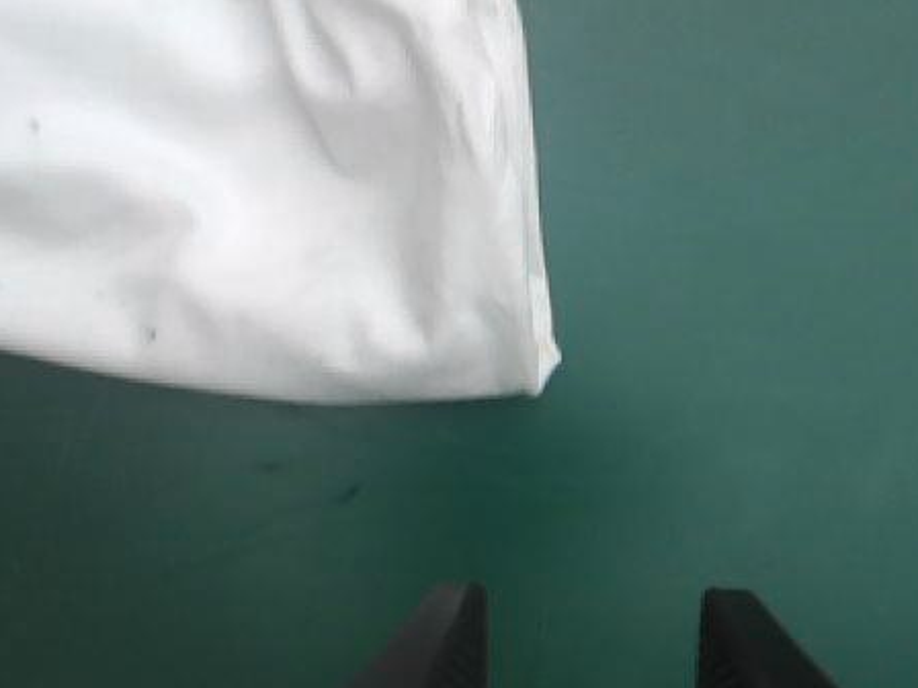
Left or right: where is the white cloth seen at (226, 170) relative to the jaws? Left.
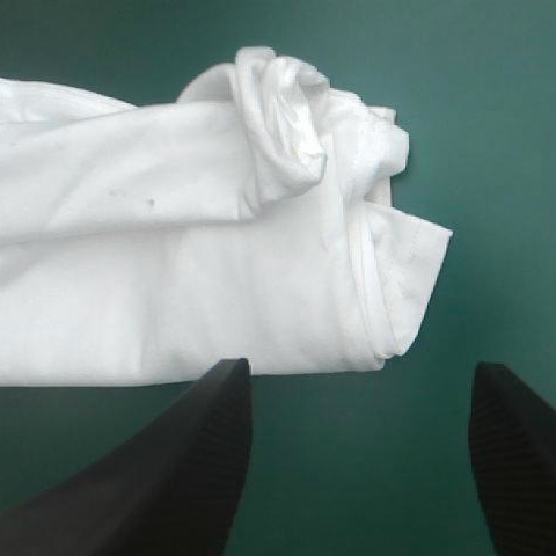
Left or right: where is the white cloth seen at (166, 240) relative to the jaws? Left.
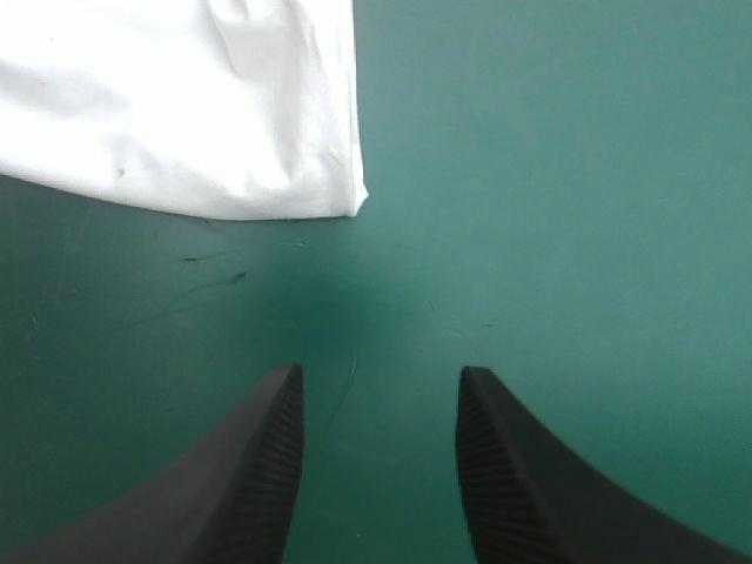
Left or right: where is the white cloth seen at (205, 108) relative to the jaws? Left.
